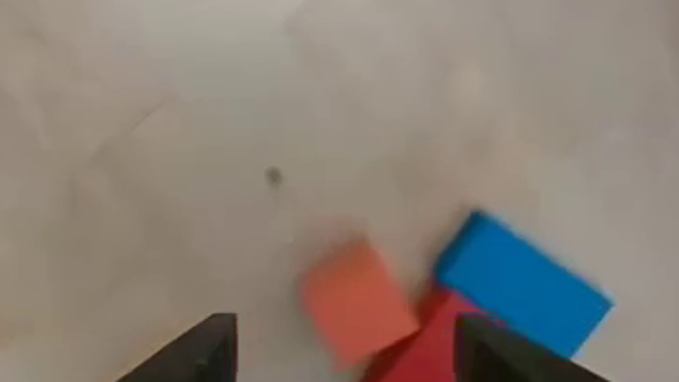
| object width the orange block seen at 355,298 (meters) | 0.03 |
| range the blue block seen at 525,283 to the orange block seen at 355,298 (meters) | 0.06 |
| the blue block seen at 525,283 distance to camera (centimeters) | 22 |
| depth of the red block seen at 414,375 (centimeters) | 23 |
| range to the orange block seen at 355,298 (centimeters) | 21 |
